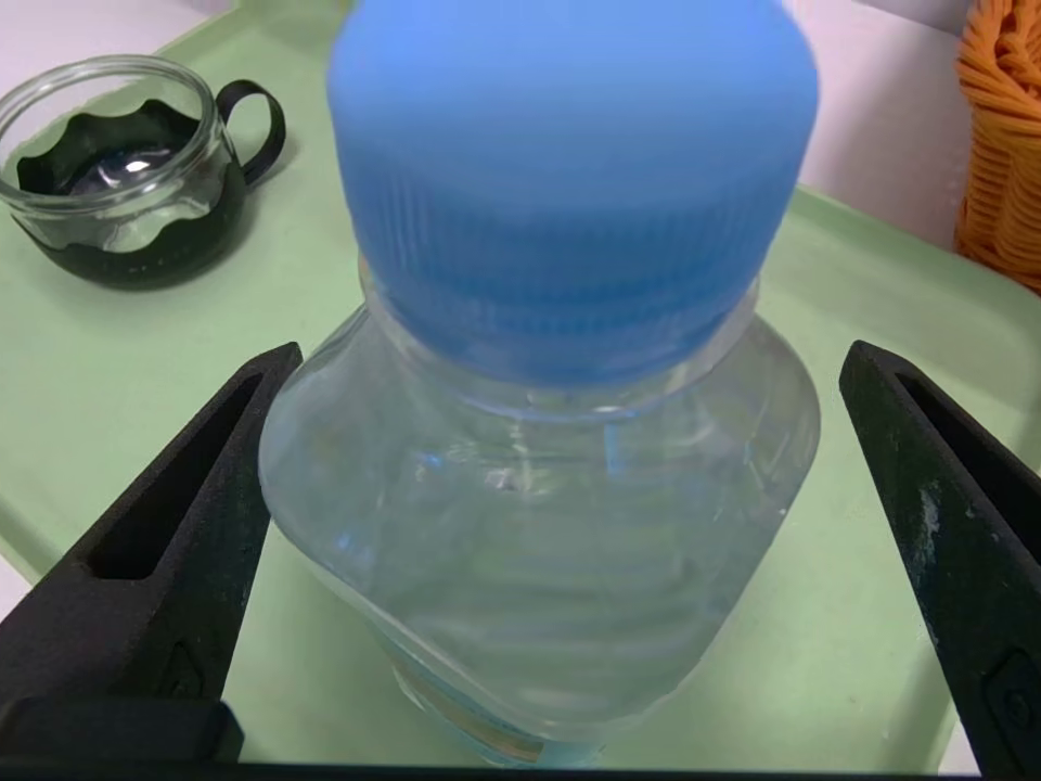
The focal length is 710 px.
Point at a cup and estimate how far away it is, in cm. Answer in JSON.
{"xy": [106, 161], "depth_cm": 26.0}
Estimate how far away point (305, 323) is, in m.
0.249
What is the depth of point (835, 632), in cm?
19.3
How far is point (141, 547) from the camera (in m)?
0.081
